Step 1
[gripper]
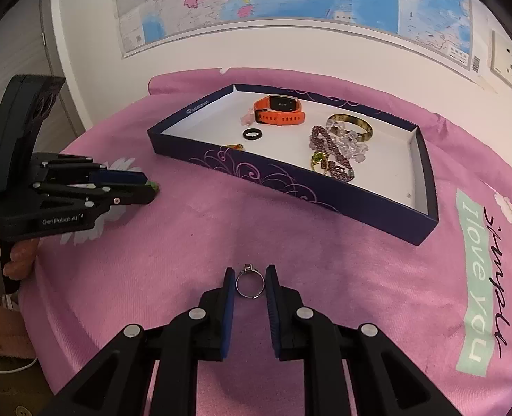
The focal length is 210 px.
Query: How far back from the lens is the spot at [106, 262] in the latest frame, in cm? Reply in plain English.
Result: Roughly 13.6 cm from the viewpoint.
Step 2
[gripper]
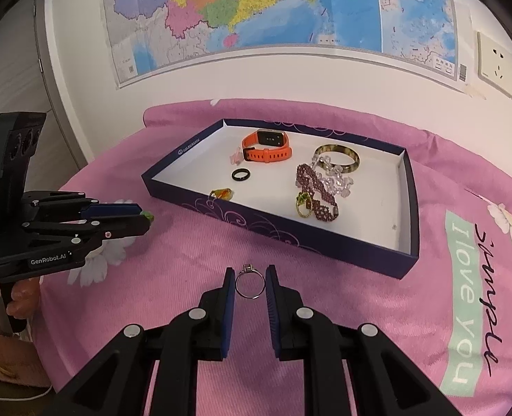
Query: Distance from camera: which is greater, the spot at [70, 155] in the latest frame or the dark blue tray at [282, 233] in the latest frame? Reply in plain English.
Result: It's the spot at [70, 155] in the latest frame.
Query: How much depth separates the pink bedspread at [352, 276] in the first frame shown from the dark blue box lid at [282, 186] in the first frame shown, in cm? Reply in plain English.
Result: I'd say 4.8 cm.
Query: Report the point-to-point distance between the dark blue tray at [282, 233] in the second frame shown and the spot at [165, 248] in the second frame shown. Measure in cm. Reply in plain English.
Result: Somewhere around 11.0 cm.
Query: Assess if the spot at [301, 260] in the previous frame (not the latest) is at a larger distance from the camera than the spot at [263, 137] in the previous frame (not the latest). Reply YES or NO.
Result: NO
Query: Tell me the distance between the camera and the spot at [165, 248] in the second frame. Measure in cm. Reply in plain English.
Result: Somewhere near 18.7 cm.
